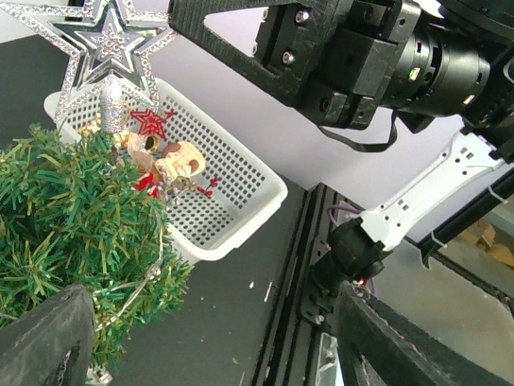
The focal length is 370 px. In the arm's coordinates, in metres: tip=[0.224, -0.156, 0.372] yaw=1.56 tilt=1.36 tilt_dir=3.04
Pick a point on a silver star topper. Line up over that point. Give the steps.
Silver star topper: at (110, 38)
Spot straight below the gripper: below the picture
Offset right in the picture ≈ -0.058 m
Offset up in the picture ≈ 0.124 m
Picture right, in the arm's axes = (cos(yaw), sin(yaw)) = (cos(1.56), sin(1.56)) = (0.011, 1.000)
Picture up, in the arm's axes = (-sin(yaw), cos(yaw)) = (-1.000, 0.011)
Move = offset right * picture right + offset up * picture up = -0.058 * (0.011, 1.000) + 0.124 * (-1.000, 0.011) = (-0.125, -0.057) m
Goal = tip + move = (0.224, -0.156) + (-0.125, -0.057) = (0.099, -0.213) m
Length of the move = sqrt((-0.125)^2 + (-0.057)^2) = 0.137 m
Already lined up (within 0.02 m)? 0.137 >= 0.02, so no
